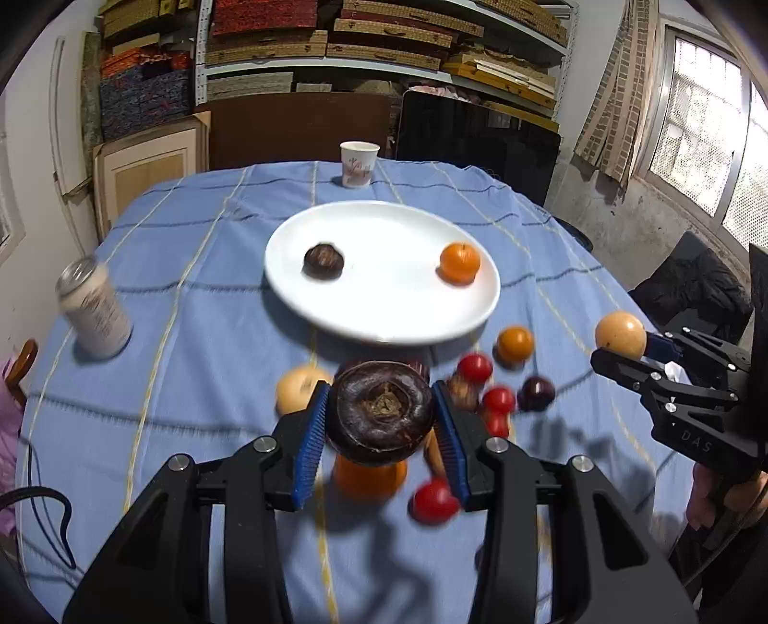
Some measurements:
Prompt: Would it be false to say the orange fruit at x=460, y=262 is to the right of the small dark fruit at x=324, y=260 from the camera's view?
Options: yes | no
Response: no

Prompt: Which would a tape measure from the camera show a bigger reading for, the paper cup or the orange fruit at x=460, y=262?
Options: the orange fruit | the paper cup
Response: the paper cup

